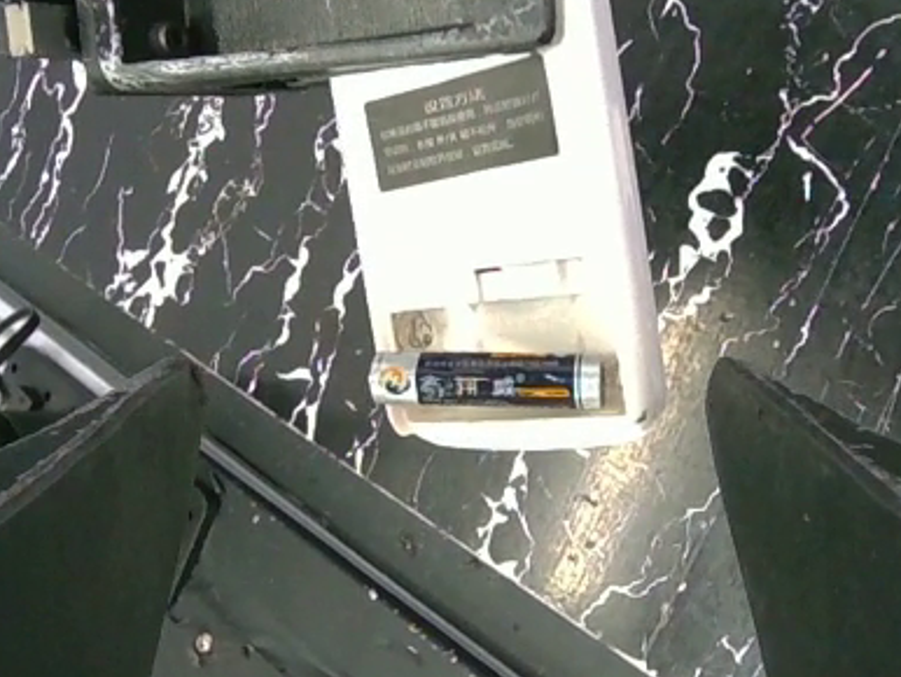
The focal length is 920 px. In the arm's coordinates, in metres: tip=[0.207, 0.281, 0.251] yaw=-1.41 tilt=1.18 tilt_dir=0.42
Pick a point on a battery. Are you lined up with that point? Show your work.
Battery: at (404, 377)
Going straight down, the gripper lands at: (501, 395)
Error right in the picture ≈ -0.020 m
Error up in the picture ≈ 0.004 m
Picture right, in the arm's axes = (cos(yaw), sin(yaw)) = (cos(-1.41), sin(-1.41)) = (0.160, -0.987)
Picture up, in the arm's axes = (-sin(yaw), cos(yaw)) = (0.987, 0.160)
Move = error right × picture right + error up × picture up = -0.020 × (0.160, -0.987) + 0.004 × (0.987, 0.160) = (0.001, 0.020) m
New position = tip + move = (0.207, 0.281) + (0.001, 0.020) = (0.208, 0.301) m
Length of the move = √(0.001² + 0.020²) = 0.02002 m
Lined up (within 0.02 m)? 0.02002 ≥ 0.02, so no
